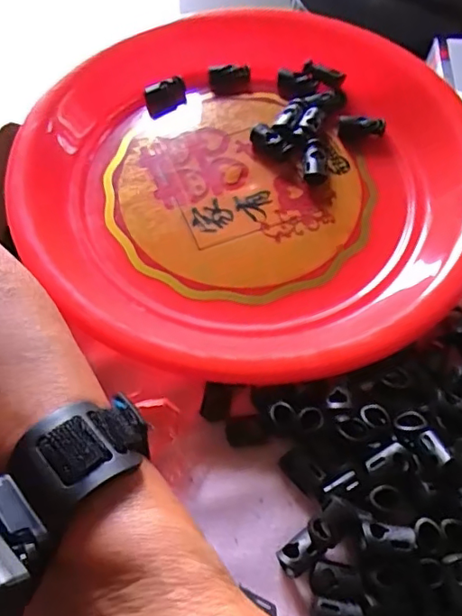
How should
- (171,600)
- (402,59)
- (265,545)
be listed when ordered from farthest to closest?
(402,59) → (265,545) → (171,600)

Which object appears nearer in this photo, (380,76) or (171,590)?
(171,590)

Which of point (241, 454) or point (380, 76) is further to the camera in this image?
point (380, 76)

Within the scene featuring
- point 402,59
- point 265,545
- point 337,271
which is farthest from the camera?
point 402,59

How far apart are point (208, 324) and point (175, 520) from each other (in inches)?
4.70

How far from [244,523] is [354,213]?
18.0 centimetres

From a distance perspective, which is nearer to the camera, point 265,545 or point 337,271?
point 265,545

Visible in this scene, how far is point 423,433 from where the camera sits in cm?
24.2

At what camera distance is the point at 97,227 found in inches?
12.39

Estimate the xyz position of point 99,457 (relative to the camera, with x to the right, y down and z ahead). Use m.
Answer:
(-0.047, 0.053, 0.191)

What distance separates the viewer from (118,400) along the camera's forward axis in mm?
217

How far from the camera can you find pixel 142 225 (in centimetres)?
31.5

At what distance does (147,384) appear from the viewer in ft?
0.840

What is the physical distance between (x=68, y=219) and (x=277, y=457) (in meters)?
0.177

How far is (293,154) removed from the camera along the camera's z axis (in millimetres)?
335

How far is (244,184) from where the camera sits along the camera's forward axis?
12.93 inches

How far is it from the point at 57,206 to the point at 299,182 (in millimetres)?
141

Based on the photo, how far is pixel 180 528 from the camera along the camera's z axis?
0.184 meters

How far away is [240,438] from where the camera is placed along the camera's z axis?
255 millimetres

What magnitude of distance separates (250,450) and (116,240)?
0.139 meters

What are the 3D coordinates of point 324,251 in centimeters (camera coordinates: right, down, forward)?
(5.0, -3.1, 30.8)

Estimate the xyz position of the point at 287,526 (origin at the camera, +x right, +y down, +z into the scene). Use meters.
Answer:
(0.024, 0.095, 0.240)

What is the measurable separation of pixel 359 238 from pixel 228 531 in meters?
0.171
